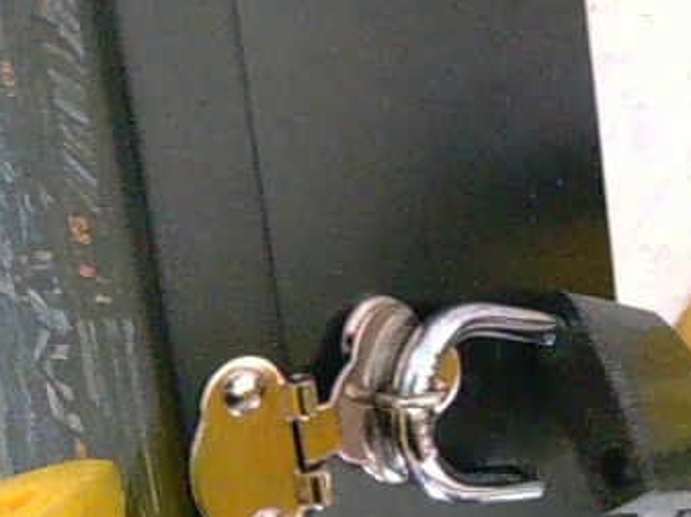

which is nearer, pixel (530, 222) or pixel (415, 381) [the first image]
pixel (415, 381)
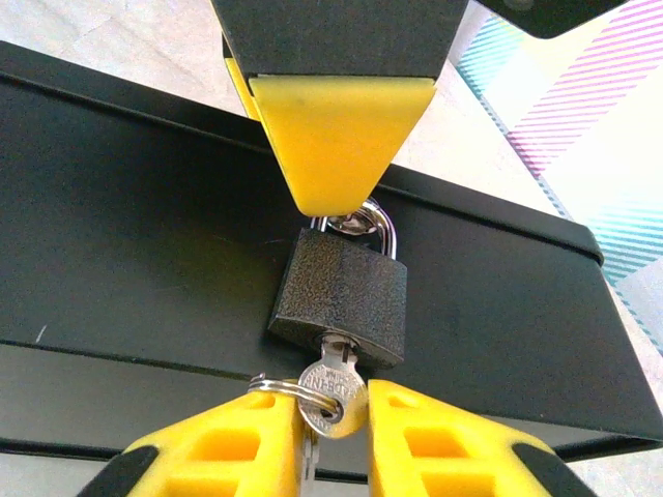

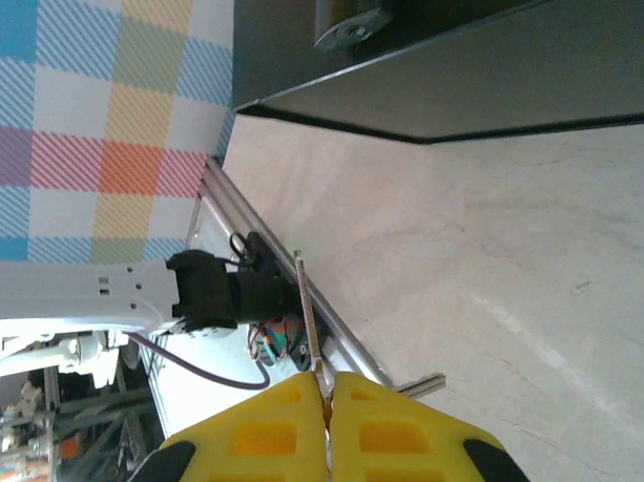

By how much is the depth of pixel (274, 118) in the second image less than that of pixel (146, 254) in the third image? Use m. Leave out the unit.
0.680
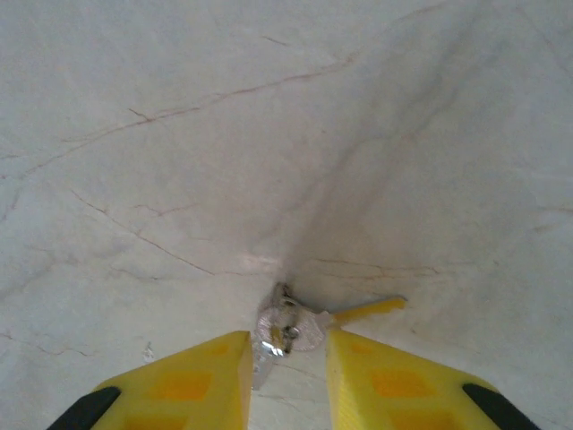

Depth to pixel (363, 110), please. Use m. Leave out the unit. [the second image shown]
0.075
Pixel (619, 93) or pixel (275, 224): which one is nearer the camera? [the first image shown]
pixel (275, 224)
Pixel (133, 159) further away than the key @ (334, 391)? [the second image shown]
Yep.
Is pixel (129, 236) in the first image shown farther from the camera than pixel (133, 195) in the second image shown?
Nope.
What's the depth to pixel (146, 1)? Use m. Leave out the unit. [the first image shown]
0.085
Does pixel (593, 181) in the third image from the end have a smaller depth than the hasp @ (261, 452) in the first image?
Nope.
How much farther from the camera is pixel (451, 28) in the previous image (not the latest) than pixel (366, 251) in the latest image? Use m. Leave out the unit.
0.025
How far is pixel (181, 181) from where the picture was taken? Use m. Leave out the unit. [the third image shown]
0.709
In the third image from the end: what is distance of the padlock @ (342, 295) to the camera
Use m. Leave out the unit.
0.093
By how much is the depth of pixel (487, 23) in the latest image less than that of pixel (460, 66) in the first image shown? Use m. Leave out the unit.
0.044
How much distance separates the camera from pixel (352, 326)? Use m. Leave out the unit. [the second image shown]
0.090
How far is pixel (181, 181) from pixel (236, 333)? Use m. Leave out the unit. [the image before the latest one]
0.283
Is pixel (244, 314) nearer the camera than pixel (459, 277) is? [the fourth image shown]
Nope.
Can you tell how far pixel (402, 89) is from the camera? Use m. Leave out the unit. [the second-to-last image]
0.178
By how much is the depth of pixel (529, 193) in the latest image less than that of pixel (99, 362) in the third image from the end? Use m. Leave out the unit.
0.021
